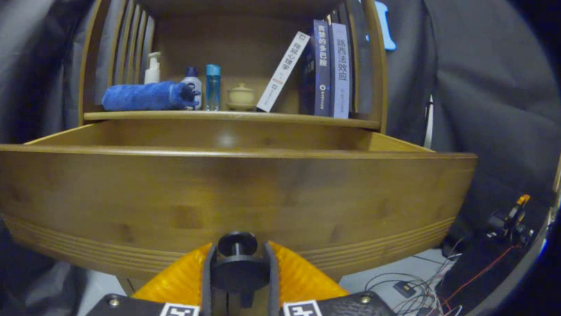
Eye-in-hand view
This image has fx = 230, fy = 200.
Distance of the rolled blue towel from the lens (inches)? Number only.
13.9
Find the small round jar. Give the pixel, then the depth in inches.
(240, 97), 22.8 inches
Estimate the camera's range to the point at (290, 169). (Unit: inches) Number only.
6.1
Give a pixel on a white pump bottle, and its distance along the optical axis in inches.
(152, 69), 20.4 inches
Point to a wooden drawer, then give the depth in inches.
(229, 198), 6.1 inches
